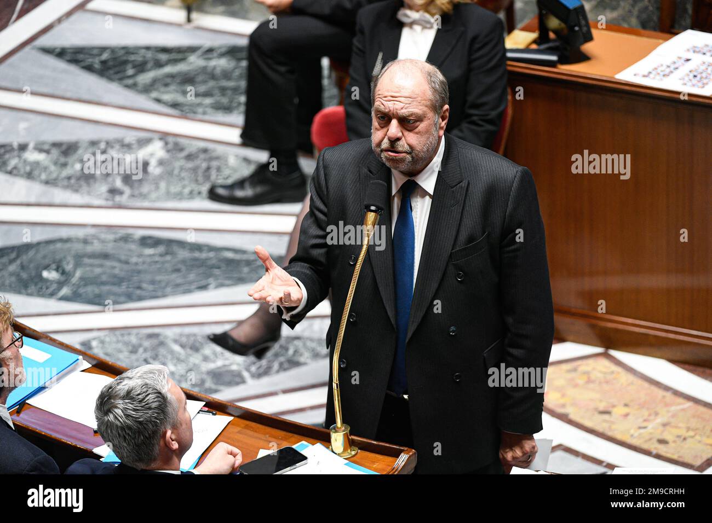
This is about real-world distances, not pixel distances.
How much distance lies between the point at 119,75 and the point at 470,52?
5781 millimetres

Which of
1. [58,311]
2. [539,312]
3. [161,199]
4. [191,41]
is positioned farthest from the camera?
[191,41]

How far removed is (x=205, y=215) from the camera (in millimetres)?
10969

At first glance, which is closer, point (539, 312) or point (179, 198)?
point (539, 312)

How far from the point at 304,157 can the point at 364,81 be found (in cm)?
409

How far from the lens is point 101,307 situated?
31.4ft

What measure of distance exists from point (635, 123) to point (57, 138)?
4.91 metres

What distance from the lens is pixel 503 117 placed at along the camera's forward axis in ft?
27.6

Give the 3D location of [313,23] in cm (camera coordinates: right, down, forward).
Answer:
(-23, -127, 1037)

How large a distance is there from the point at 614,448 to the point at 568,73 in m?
1.70

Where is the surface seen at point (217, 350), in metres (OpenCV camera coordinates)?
(-0.65, 0.41, 9.05)

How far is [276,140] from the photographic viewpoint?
36.1ft

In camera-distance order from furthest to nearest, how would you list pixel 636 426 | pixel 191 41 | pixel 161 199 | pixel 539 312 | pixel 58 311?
1. pixel 191 41
2. pixel 161 199
3. pixel 58 311
4. pixel 636 426
5. pixel 539 312

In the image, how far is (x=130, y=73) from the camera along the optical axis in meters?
13.4

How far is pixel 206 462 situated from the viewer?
4.70 meters

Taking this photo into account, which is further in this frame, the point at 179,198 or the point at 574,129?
the point at 179,198

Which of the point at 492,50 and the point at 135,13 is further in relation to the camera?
the point at 135,13

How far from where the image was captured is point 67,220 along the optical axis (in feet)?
35.4

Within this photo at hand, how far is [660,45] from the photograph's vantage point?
892 centimetres

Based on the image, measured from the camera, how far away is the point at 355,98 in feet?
26.8

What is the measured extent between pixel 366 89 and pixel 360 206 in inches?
110

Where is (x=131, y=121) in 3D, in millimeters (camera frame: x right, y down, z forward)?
(-1429, -892, 12414)

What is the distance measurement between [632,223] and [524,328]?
11.1ft
